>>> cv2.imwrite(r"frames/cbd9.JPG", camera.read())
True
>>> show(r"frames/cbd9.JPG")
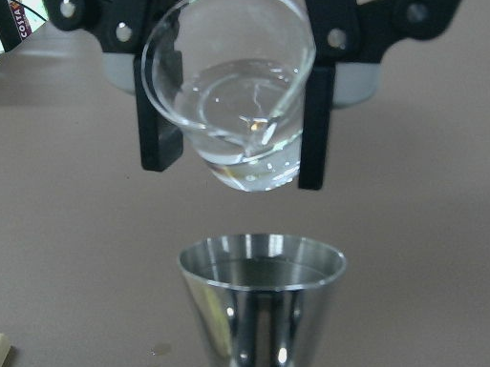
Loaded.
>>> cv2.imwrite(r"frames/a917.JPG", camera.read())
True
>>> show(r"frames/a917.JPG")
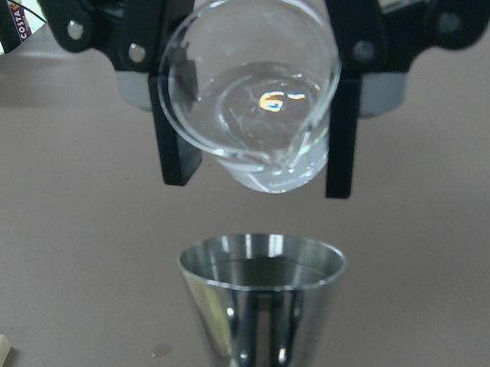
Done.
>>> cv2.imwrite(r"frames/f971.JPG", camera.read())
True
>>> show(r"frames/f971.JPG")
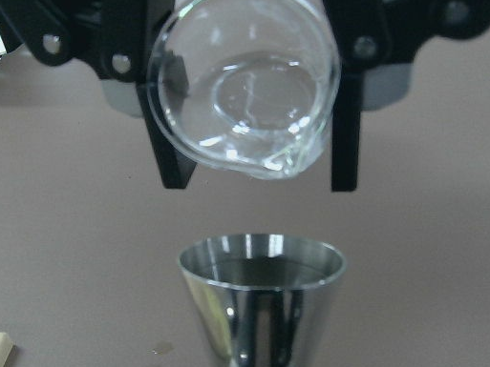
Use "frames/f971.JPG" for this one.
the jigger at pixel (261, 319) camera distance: 11.1 cm.
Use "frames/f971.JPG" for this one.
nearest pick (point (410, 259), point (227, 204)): Point (410, 259).
